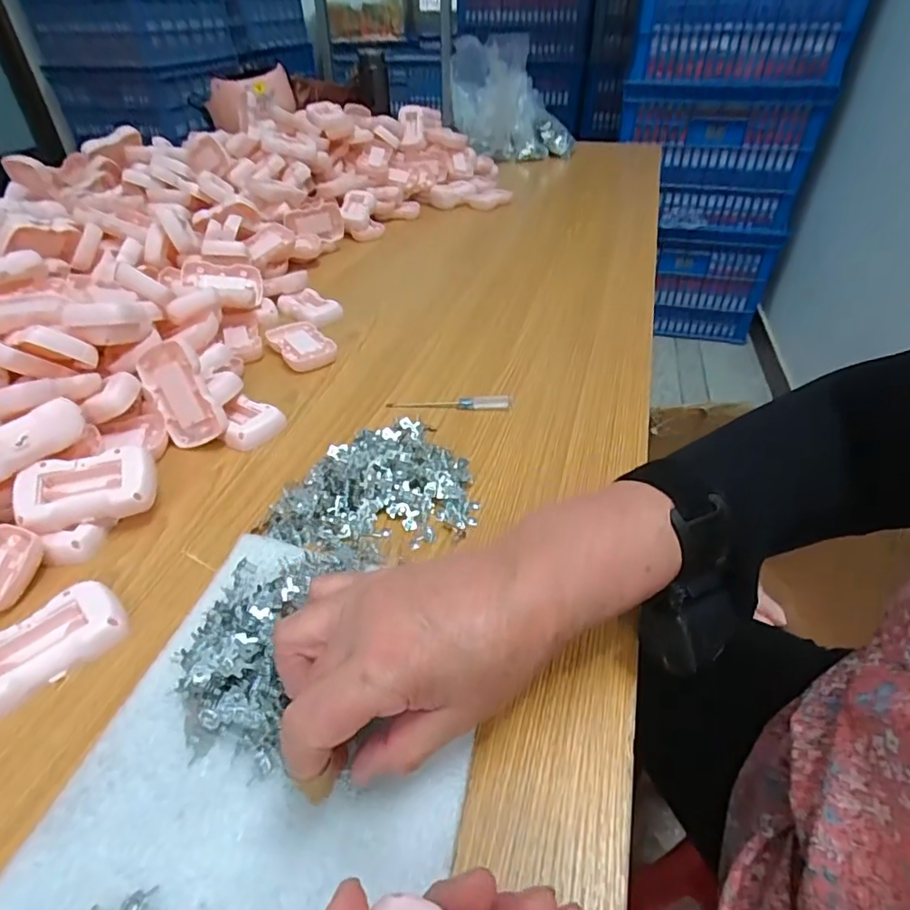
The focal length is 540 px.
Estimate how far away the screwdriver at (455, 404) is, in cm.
51.7
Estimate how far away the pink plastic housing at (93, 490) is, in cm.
38.4
